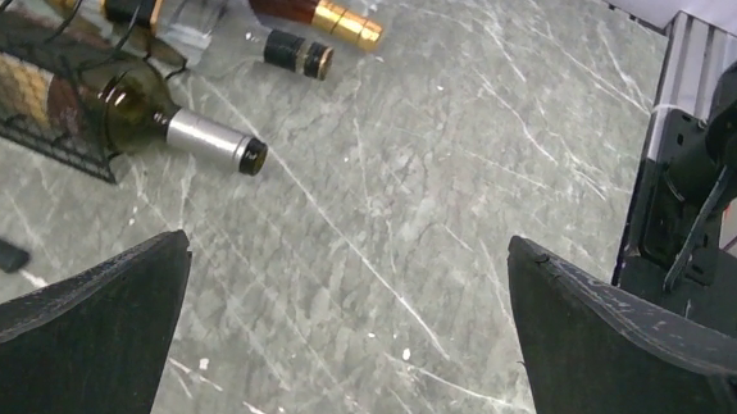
Input: After a pan to centre the dark bottle near (21,71) that goes twice as far as needed, on which side of centre does the dark bottle near (21,71) end up, right or left?
Output: right
Input: If the image is split into two equal columns numbered 0 and 1 from the right, which holds the dark bottle near (21,71), column 0 or column 1?
Output: column 1
